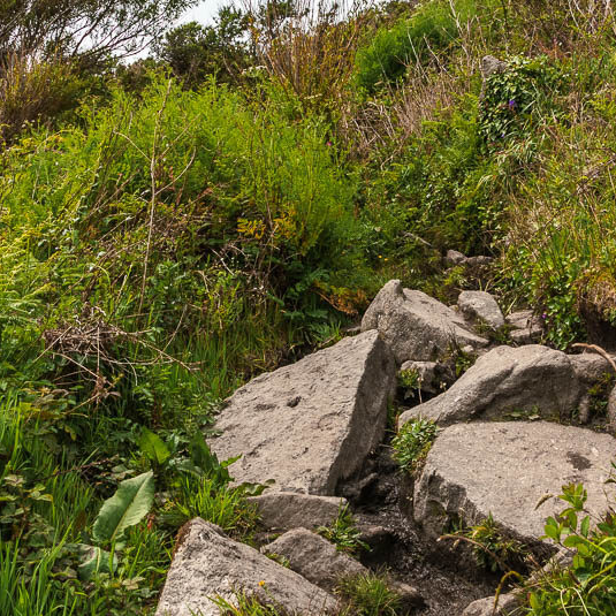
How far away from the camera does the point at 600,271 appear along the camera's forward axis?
15.6ft

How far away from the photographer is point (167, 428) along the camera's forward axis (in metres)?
4.29

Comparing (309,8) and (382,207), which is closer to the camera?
(382,207)

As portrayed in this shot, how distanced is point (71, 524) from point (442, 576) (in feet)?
5.13

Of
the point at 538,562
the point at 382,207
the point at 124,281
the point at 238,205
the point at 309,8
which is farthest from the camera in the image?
the point at 309,8

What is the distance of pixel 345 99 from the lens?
28.5 ft

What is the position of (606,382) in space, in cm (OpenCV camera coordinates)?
(160, 40, 441)

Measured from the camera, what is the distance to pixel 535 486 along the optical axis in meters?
3.69

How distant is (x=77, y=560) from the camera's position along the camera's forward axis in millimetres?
3131

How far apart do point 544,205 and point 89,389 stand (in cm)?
330

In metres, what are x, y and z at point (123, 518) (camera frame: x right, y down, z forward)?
(-0.68, 0.78, 3.34)

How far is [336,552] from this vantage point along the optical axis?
3574 millimetres

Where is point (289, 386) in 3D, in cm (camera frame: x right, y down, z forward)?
(-10, 45, 502)

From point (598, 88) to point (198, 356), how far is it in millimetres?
3815

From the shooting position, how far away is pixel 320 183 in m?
6.18

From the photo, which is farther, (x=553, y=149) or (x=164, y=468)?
(x=553, y=149)

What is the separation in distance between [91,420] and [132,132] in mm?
2932

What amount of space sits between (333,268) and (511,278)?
1367mm

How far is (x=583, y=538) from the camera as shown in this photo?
267 cm

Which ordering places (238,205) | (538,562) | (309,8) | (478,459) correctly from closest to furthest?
(538,562) < (478,459) < (238,205) < (309,8)

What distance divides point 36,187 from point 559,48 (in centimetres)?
493

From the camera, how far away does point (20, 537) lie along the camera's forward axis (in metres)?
3.06
